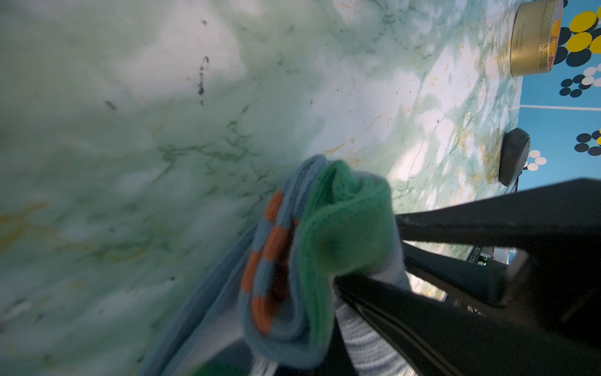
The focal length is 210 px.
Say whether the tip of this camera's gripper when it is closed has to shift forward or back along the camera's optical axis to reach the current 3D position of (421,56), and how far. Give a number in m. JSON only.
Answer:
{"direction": "forward", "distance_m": 0.061}

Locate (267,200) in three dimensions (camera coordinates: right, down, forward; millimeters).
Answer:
(-19, 11, 92)

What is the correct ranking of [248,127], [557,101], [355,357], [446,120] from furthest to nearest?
[557,101] > [446,120] > [355,357] > [248,127]

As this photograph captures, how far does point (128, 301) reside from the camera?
2.59 inches

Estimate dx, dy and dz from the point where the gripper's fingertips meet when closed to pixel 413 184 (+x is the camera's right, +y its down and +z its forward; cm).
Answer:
(8.4, -4.3, 8.0)

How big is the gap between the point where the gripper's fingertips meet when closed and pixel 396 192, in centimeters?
9.8

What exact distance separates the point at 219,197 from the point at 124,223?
27mm

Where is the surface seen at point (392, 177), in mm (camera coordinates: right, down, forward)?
(58, 2, 152)

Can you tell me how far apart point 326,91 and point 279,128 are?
0.102 feet

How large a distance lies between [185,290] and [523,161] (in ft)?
1.635

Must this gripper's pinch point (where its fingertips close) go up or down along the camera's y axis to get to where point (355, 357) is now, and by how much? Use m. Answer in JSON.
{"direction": "down", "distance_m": 0.037}

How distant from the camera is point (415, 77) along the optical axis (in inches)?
6.06

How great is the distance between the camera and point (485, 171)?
0.314m

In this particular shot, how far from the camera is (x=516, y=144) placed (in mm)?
346

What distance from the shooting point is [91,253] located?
5.9 cm

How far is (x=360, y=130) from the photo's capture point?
4.86 inches

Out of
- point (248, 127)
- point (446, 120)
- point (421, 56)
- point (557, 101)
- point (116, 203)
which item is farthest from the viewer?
point (557, 101)

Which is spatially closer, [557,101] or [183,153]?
[183,153]

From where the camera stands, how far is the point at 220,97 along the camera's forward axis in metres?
0.074

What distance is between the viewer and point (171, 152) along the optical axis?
0.221 ft

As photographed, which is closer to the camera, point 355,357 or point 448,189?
point 355,357

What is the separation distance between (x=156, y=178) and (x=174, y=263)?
28mm

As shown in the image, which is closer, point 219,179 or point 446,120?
point 219,179

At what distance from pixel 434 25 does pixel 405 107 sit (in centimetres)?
6.8

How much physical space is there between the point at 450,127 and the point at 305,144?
0.584 ft

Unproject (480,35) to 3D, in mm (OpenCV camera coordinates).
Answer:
(179, -138, 224)

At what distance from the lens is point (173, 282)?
0.073 m
